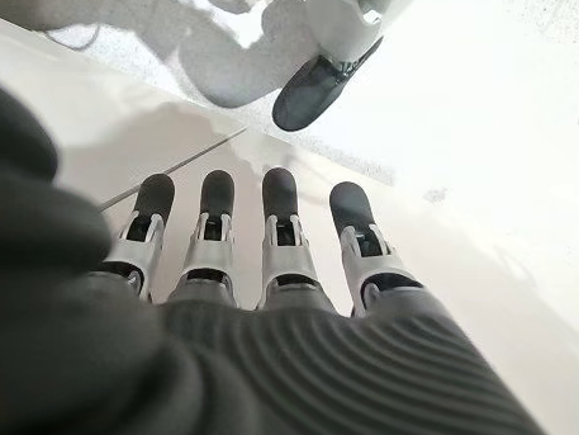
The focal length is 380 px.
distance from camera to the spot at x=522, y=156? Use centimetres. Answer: The camera is 54.4 cm from the spot at x=522, y=156.
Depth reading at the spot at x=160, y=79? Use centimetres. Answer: I'd estimate 51.7 cm.
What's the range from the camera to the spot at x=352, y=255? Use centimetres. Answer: 10.5 cm.
